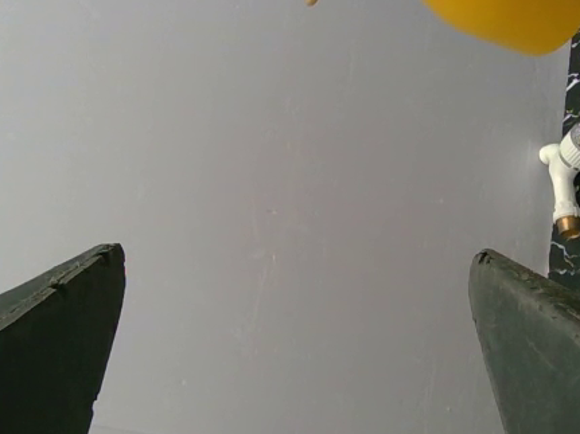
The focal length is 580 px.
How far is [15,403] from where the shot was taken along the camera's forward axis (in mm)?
97

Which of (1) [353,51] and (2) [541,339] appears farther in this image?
(1) [353,51]

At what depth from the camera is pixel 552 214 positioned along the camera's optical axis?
588 millimetres

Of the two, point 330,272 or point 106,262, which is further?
point 330,272

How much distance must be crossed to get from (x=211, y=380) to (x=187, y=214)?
0.14 metres

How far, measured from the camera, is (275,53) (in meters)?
0.54

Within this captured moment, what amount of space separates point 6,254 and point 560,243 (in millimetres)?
505

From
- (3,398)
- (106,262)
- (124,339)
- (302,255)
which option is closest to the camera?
(3,398)

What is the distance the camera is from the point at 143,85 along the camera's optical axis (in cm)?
51.3

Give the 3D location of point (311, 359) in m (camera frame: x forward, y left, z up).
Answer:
(0.527, -0.020, -0.127)

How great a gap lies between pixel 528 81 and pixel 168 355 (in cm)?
44.8

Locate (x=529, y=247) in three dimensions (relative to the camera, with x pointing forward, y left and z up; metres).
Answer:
(0.584, -0.243, -0.031)

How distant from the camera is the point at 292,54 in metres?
0.54

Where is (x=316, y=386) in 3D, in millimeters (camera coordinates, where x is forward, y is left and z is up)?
(527, -24, -151)

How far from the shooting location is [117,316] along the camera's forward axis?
0.15 metres

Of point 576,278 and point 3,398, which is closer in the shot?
point 3,398

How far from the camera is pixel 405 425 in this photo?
54.0 centimetres

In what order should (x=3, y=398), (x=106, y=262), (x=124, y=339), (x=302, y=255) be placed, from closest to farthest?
(x=3, y=398) < (x=106, y=262) < (x=124, y=339) < (x=302, y=255)

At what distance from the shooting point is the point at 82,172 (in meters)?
0.50

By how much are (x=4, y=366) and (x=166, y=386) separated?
430mm

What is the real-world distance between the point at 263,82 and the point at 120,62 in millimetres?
128

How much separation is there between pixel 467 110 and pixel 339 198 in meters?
0.16

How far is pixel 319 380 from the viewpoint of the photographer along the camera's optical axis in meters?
0.53
